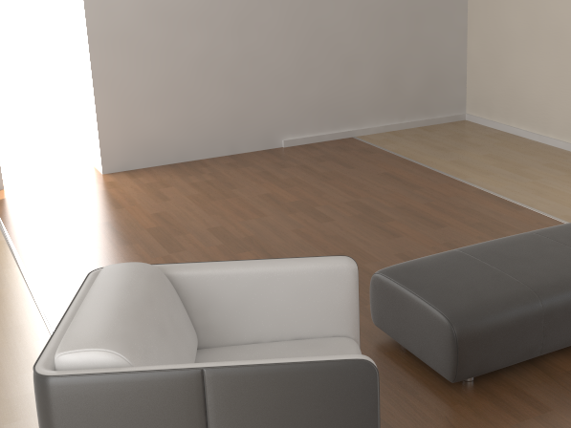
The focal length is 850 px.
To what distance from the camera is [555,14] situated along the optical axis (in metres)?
6.53

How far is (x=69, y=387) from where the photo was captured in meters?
2.27

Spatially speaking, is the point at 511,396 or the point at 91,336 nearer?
the point at 91,336

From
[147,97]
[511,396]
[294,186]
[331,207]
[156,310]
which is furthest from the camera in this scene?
[147,97]

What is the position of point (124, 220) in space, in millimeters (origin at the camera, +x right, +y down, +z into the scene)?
(-1017, 37, 5520)

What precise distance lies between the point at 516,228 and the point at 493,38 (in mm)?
2851

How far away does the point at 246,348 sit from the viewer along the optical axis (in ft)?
9.74

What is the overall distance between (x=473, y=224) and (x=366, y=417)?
301 cm

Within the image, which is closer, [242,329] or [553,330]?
[242,329]

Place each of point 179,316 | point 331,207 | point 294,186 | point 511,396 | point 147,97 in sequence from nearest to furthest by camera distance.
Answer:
point 179,316
point 511,396
point 331,207
point 294,186
point 147,97

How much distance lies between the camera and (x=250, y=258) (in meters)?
4.78

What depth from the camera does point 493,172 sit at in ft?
20.2

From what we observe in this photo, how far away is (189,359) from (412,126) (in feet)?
17.1

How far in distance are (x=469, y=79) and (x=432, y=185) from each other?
2.20 m

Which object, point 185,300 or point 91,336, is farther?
point 185,300

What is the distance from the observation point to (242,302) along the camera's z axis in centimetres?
296

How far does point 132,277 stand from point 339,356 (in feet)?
2.66

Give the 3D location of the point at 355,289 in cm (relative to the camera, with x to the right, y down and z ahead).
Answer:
(24, 26, 296)

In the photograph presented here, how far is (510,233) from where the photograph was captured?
4936 millimetres

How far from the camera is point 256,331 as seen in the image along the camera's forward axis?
3.00 m

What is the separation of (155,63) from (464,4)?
9.49 ft

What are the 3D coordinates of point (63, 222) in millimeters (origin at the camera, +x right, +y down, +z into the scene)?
(-1402, 48, 5544)

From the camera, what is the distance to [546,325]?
132 inches
